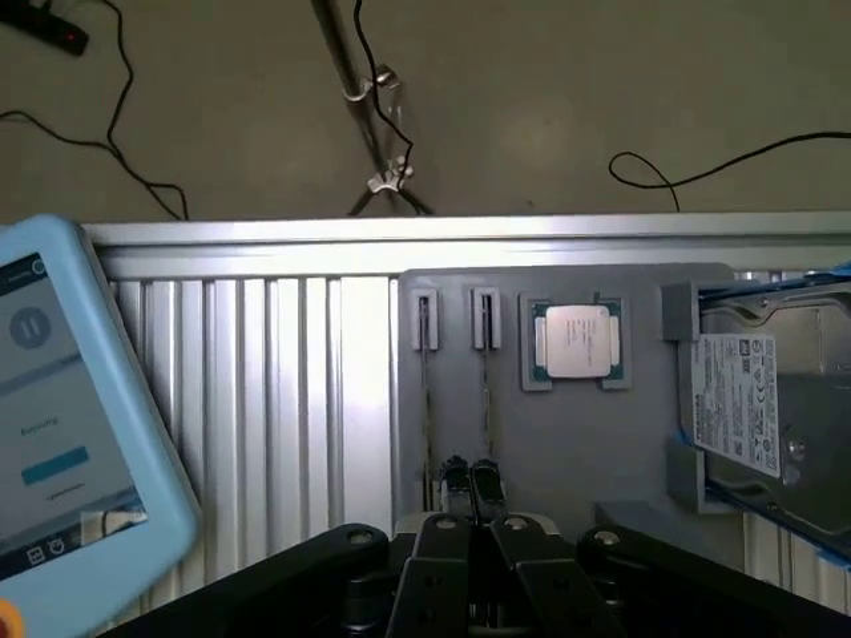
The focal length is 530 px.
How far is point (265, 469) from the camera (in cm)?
32.8
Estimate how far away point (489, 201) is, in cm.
119.8
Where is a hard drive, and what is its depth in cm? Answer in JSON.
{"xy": [787, 332], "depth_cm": 21.3}
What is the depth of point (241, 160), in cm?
121.7
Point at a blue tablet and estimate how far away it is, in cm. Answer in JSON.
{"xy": [99, 508], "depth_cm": 29.0}
